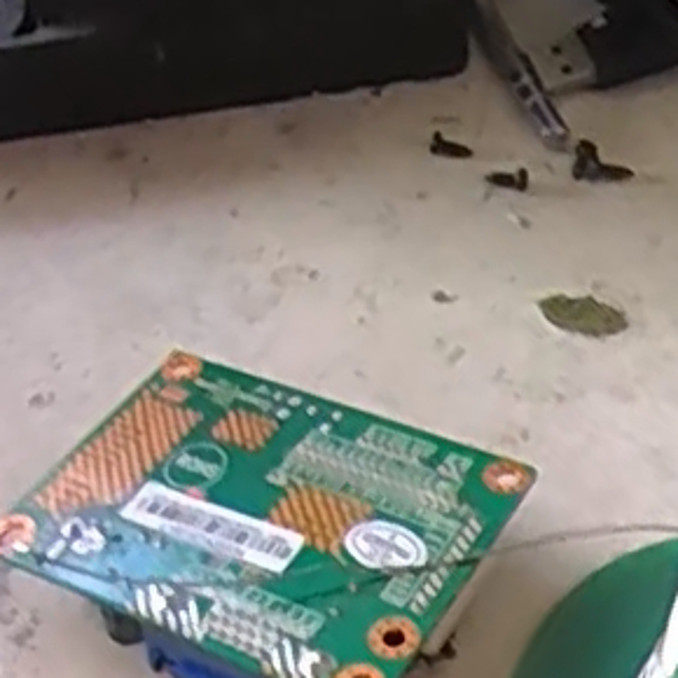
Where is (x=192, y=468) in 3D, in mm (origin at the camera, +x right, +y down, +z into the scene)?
(-23, 21, 212)

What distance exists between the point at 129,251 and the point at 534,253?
7.8 centimetres

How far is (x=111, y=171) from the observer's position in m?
0.274

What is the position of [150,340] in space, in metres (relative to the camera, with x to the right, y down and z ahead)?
(-0.035, 0.000, 0.243)

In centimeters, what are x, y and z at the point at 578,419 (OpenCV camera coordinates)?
(4.1, 1.4, 23.0)

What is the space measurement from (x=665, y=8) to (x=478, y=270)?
75 mm

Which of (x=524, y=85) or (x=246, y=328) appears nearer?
(x=246, y=328)

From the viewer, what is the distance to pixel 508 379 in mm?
235

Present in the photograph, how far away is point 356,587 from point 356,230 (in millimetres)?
91

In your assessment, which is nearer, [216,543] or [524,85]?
[216,543]

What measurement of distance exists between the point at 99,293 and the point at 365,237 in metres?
0.053

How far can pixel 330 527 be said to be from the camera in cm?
19.8

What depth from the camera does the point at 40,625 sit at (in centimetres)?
20.6

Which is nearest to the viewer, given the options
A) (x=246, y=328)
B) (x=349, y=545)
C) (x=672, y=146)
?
(x=349, y=545)

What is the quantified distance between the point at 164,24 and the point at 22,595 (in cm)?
12.2

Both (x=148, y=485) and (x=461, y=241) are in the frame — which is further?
(x=461, y=241)

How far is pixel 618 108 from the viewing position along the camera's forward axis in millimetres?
277

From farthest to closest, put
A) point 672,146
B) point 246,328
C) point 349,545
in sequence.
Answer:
point 672,146
point 246,328
point 349,545

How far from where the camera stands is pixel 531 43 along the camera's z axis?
0.292 metres

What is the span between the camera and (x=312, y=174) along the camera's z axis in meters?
0.271

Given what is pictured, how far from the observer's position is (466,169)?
26.8cm

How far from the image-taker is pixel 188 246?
10.12 inches

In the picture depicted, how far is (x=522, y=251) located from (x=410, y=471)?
65mm
